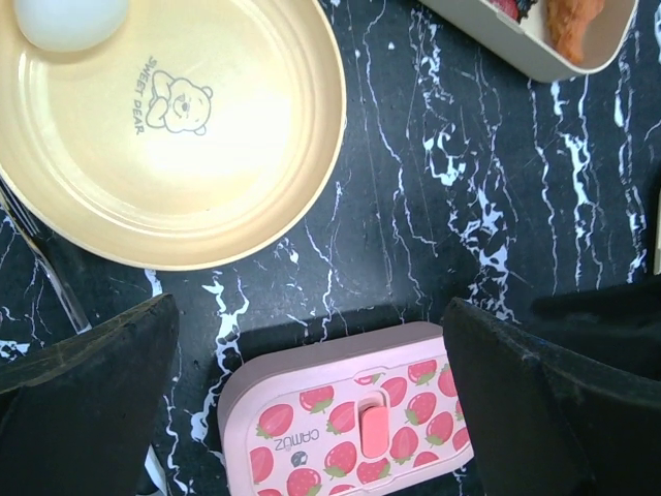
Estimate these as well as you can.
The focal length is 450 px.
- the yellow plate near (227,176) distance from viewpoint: 0.276 metres.
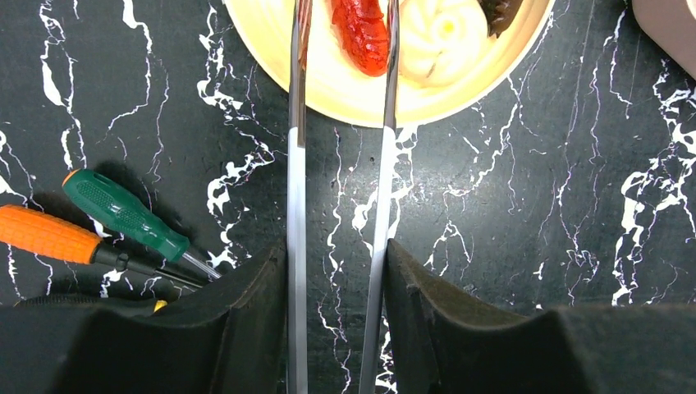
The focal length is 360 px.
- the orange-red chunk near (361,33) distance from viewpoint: 0.207 metres.
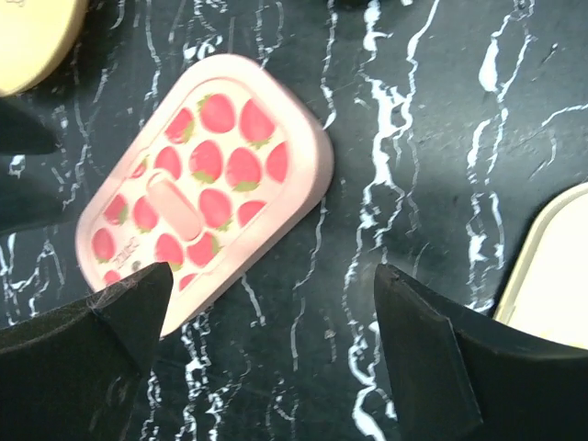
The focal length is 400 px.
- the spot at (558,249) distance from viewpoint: 0.210 metres.
